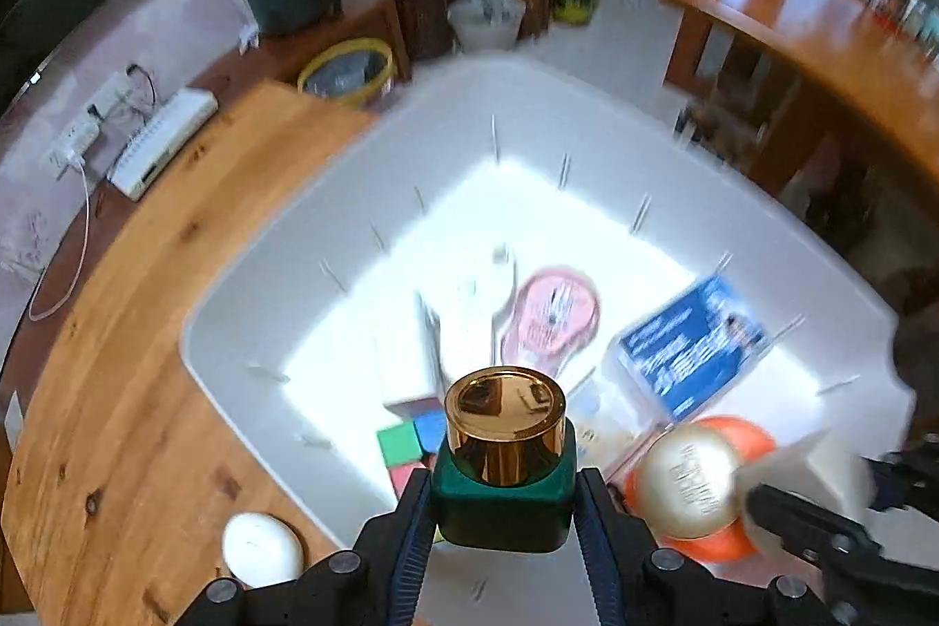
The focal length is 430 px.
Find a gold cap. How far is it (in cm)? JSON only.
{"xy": [507, 413], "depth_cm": 10.8}
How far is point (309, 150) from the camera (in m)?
0.296
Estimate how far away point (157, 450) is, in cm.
23.0
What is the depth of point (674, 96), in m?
1.149
